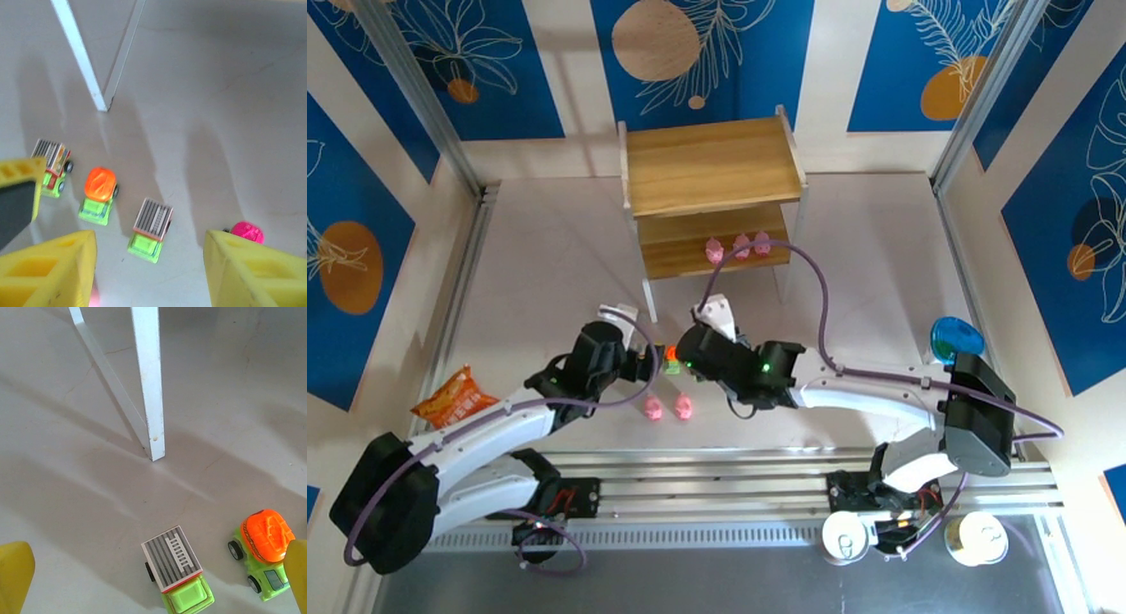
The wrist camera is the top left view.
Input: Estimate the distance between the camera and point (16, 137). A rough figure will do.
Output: 29 centimeters.
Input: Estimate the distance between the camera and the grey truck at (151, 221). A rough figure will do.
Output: 21 centimeters.
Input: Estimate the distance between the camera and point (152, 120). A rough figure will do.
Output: 29 centimeters.
